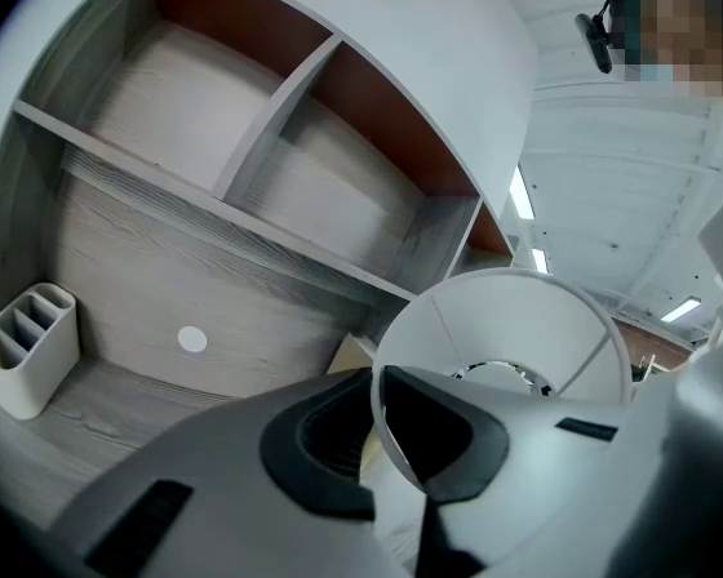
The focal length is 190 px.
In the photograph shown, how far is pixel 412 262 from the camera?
0.41 meters

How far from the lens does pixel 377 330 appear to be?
40.9 cm

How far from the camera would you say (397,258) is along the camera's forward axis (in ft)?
1.47

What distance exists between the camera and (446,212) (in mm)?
386
